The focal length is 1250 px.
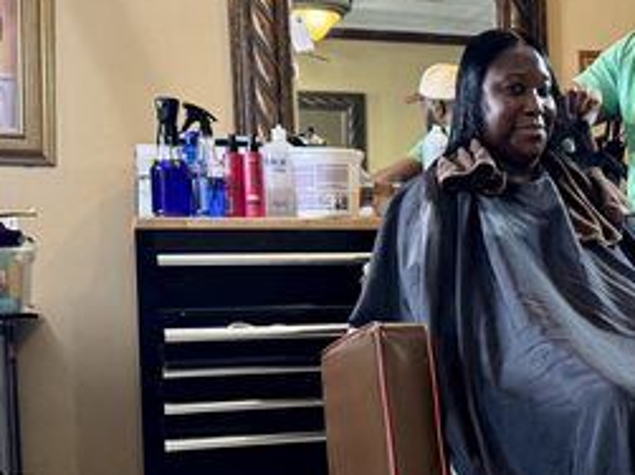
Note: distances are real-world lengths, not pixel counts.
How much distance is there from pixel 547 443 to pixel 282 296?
4.68ft

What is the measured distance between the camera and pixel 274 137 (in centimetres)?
321

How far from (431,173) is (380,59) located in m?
1.47

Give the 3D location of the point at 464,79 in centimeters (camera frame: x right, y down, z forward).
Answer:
(25, -26, 210)

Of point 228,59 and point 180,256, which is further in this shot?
point 228,59

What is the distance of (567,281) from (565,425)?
15.3 inches

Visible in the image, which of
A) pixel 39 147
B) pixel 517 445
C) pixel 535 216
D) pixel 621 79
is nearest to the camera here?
pixel 517 445

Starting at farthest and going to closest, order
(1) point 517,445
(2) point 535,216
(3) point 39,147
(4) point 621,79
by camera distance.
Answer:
1. (3) point 39,147
2. (4) point 621,79
3. (2) point 535,216
4. (1) point 517,445

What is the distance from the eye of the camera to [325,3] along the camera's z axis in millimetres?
3514

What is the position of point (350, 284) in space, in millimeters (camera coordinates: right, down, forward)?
(81, 114, 3067)

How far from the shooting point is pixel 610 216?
84.0 inches

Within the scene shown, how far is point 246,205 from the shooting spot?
123 inches

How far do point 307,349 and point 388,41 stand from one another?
98 cm

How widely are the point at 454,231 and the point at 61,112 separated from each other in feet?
5.55

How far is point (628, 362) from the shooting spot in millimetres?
1744

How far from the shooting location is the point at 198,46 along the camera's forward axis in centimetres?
352

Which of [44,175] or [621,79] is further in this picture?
[44,175]

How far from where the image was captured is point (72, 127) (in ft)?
11.3

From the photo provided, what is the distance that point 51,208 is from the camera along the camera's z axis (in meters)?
3.44

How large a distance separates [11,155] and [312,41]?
846 mm

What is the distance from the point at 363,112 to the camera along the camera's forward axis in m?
3.52

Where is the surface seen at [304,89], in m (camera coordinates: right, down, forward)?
(-0.03, -0.40, 3.51)

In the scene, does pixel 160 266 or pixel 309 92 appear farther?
pixel 309 92
